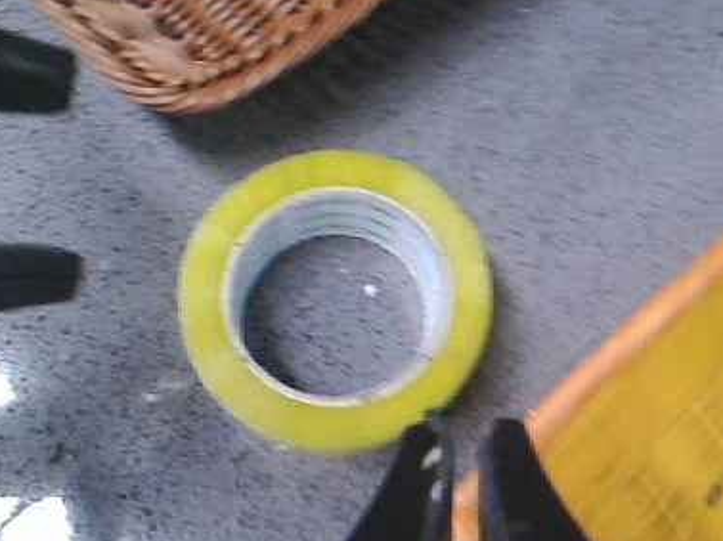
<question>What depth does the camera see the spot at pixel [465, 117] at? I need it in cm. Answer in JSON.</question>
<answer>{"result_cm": 41.1}</answer>
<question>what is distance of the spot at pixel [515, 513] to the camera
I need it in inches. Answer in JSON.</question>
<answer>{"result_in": 3.5}</answer>
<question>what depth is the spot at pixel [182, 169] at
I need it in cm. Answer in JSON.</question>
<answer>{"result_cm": 39.9}</answer>
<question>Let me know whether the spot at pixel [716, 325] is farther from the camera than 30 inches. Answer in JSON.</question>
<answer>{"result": false}</answer>
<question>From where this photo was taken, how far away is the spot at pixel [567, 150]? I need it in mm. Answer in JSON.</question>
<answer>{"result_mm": 408}</answer>
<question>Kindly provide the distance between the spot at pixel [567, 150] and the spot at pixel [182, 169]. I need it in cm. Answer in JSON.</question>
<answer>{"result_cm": 16.6}</answer>
